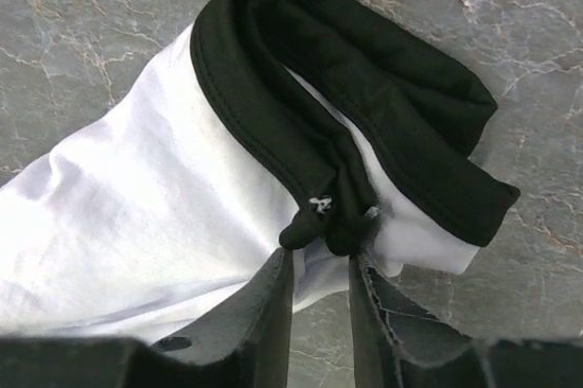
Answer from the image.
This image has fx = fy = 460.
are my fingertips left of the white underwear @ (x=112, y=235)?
No.
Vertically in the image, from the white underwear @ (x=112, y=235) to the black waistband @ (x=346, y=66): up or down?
Up.
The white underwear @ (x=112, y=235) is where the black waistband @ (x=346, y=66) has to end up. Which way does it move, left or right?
Left.
